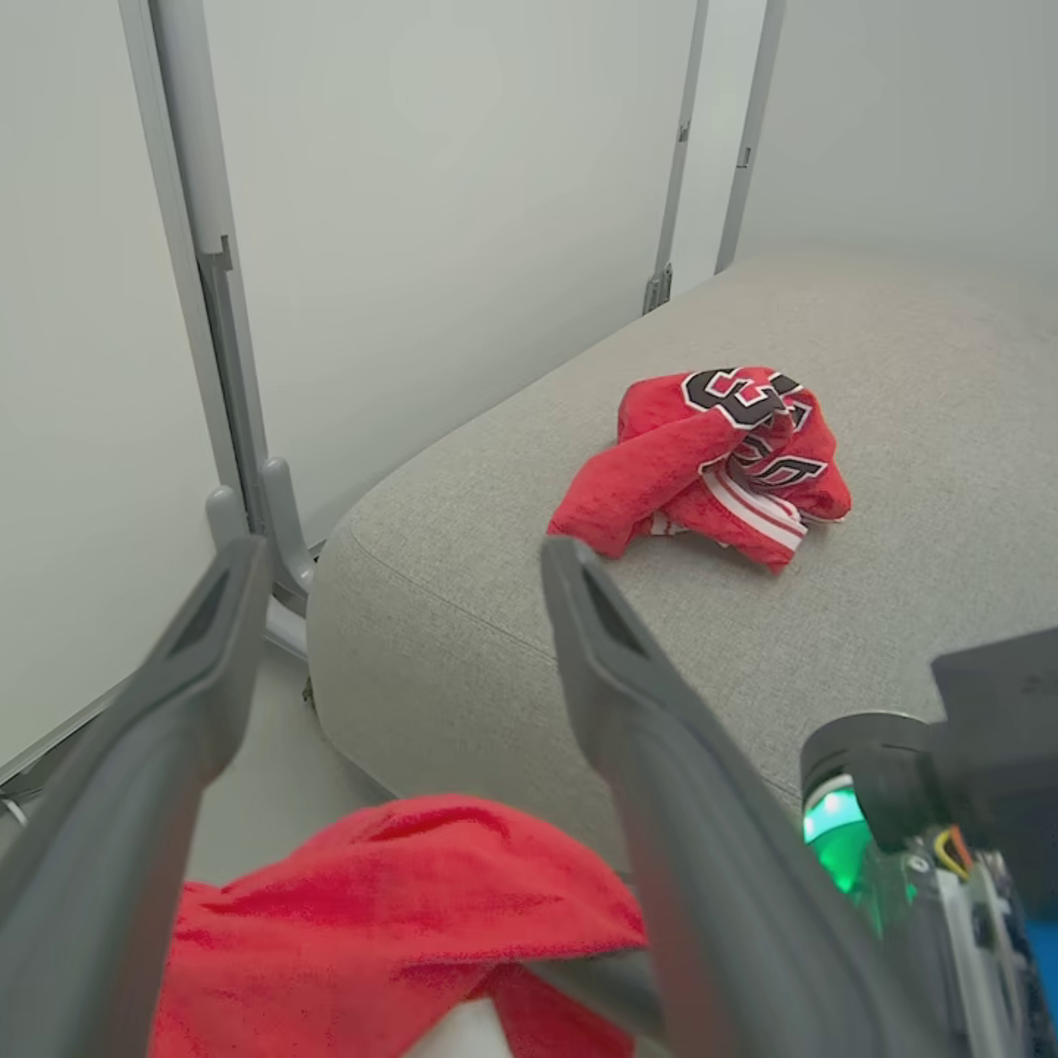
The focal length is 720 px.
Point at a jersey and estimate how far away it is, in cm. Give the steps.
Location: (709, 456)
Opposite edges: (596, 454), (839, 476)
Apparent size = √((839 − 596)² + (476 − 454)²) = 244 px
Physical size ≈ 15.9 cm
Distance = focal length × physical size ÷ apparent size = 720 × 15.9 ÷ 244 = 46.9 cm
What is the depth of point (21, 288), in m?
0.560
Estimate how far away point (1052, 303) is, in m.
0.882
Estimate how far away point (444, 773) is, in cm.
53.4
